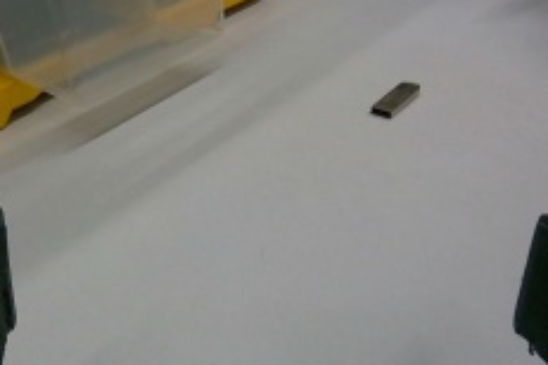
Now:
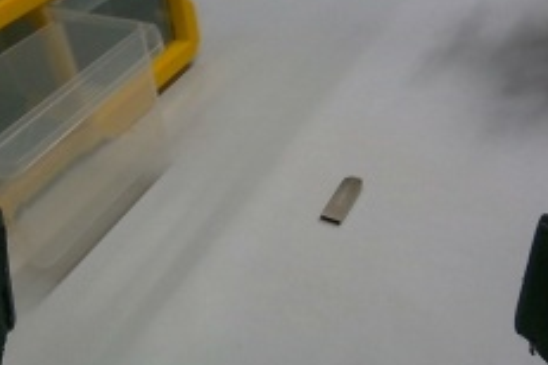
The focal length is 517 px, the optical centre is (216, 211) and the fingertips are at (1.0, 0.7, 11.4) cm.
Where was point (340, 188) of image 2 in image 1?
[395, 90]
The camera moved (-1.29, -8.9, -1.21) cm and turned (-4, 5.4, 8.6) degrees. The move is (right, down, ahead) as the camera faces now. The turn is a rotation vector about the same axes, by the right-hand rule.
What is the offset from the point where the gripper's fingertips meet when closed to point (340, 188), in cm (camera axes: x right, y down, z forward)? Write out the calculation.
Match in image 1: (395, 90)
Lens distortion: small
With the camera's turn undone = (395, 90) rotated by (4, -5.4, -8.6) degrees = (323, 33)
Disparity in y = 33 - 188 = -155 px
Pixels from centre = 33 - 211 = -178 px
Depth = (focal length · move down - pixels from centre · move ahead) / disparity = (517 · (-8.9) - (-178) · (-1.21)) / (-155) = (-4601.3 - 215.38) / (-155) = -4816.68 / (-155) = 31.1 cm
Right of the camera = (x - centre x) · depth / focal length = (340 - 216) · 31.1 / 517 = 7.5 cm
Down from the camera = (y - centre y) · depth / focal length = (188 - 211) · 31.1 / 517 = -1.4 cm
Offset = (right, down, depth) - fingertips = (7.5, -1.4, 31.1) - (1.0, 0.7, 11.4) = (6.5, -2.1, 19.7) cm
Between the fingers? no
